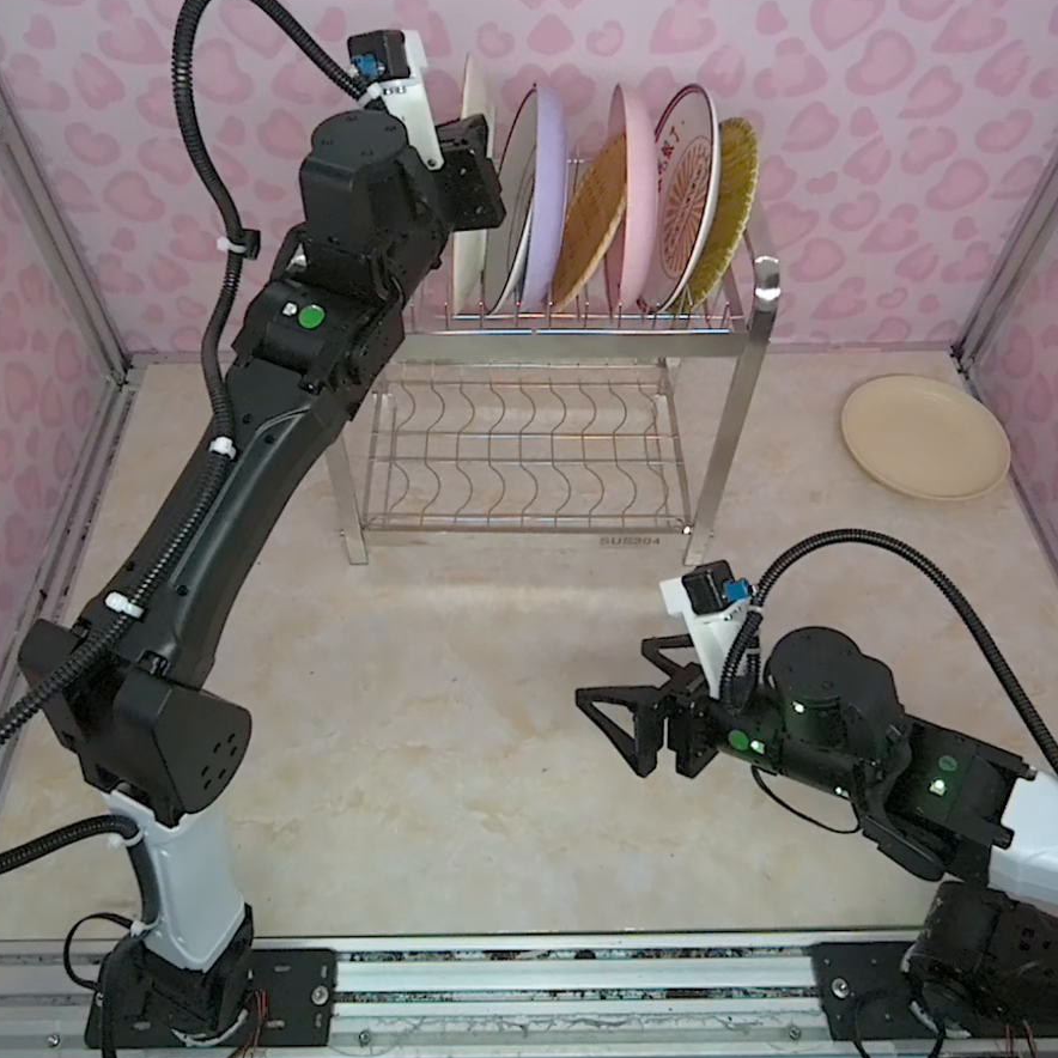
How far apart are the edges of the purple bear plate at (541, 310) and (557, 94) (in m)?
0.173
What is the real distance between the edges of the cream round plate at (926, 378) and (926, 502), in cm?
19.5
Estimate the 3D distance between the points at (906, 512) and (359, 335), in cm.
79.1
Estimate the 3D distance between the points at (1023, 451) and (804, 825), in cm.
74.9
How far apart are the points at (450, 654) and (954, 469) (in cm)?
64.6
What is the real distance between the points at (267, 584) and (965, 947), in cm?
72.5
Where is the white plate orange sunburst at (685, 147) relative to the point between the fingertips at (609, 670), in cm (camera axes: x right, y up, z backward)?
8.0, 45.7, -8.8
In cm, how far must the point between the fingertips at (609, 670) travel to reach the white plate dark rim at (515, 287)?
32.4
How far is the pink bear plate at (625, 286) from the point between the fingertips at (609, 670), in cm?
31.7
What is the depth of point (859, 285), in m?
1.191
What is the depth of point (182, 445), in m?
1.143
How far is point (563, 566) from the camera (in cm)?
101.6
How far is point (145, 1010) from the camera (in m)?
0.739
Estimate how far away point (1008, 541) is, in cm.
103.5
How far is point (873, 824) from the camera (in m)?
0.569
